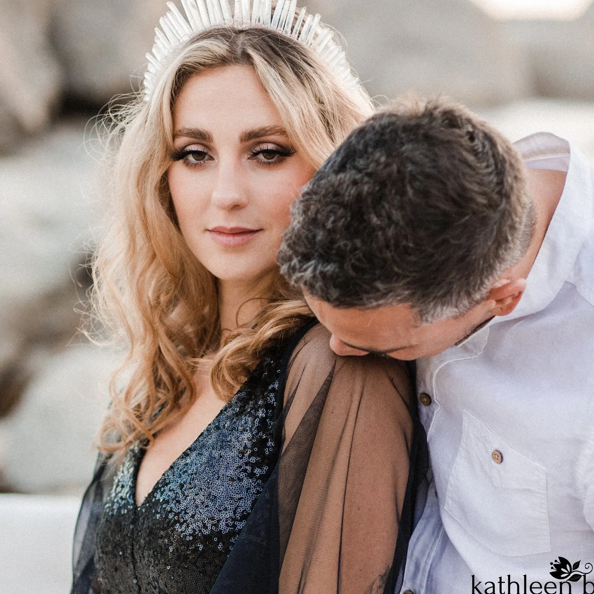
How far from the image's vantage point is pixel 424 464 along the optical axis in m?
1.41

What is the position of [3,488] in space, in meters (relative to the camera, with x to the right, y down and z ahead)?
(-1.43, 0.92, 3.98)

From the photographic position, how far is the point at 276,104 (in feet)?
4.86

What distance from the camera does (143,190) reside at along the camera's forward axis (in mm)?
1739

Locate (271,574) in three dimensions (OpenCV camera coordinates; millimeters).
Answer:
(-40, 434, 1278)

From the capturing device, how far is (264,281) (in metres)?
1.71

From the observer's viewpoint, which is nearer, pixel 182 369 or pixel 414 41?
pixel 182 369

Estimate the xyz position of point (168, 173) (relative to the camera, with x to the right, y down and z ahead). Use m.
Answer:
(-0.27, -0.26, 1.68)

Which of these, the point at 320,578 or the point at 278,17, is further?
the point at 278,17

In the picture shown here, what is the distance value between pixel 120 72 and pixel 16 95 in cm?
76

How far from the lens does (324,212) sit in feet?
3.19

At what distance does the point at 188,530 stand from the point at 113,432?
23.6 inches

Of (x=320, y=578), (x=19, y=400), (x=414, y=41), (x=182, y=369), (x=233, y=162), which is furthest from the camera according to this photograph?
(x=414, y=41)

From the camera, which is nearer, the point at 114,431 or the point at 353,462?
the point at 353,462

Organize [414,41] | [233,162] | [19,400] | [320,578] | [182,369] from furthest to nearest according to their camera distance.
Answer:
[414,41]
[19,400]
[182,369]
[233,162]
[320,578]

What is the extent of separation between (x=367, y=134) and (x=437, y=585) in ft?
2.61

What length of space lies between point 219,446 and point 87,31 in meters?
5.03

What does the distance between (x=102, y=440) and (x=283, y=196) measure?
0.87 meters

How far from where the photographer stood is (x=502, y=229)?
99cm

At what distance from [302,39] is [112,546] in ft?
3.58

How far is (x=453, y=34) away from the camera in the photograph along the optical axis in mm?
7216

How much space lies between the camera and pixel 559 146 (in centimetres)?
132

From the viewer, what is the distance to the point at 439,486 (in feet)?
4.49
